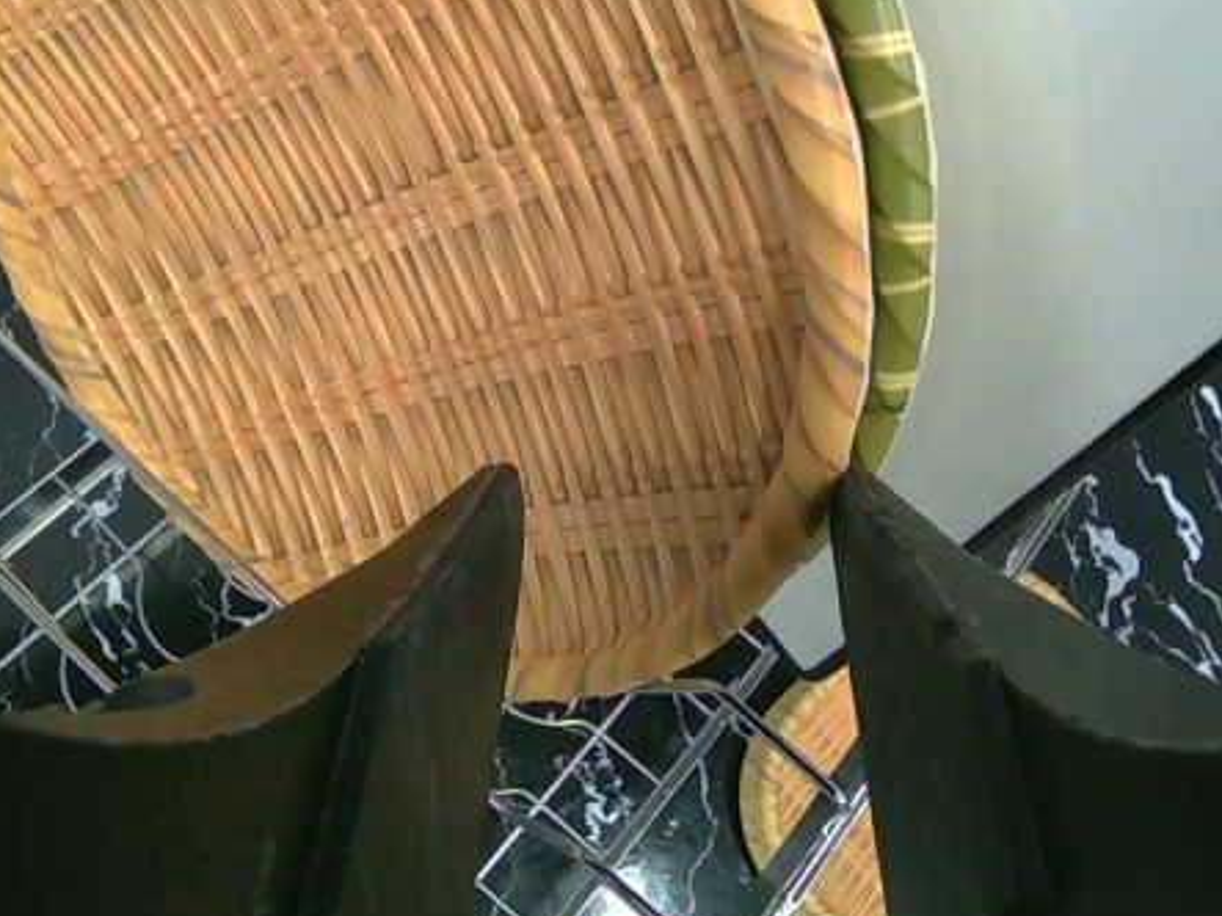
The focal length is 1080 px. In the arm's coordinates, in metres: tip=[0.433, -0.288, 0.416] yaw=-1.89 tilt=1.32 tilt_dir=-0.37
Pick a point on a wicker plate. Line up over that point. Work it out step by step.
Wicker plate: pixel (404, 120)
Going straight down, the gripper lands at: (659, 529)
Error right in the picture ≈ -0.045 m
Error up in the picture ≈ 0.058 m
Picture right, in the arm's axes = (cos(yaw), sin(yaw)) = (cos(-1.89), sin(-1.89)) = (-0.314, -0.949)
Picture up, in the arm's axes = (-sin(yaw), cos(yaw)) = (0.949, -0.314)
Move = error right · picture right + error up · picture up = -0.045 · (-0.314, -0.949) + 0.058 · (0.949, -0.314) = (0.069, 0.024) m
Goal = tip + move = (0.433, -0.288) + (0.069, 0.024) = (0.502, -0.264) m
Length of the move = √(0.069² + 0.024²) = 0.073 m
Lined up to begin with (within 0.02 m)? 0.073 ≥ 0.02, so no
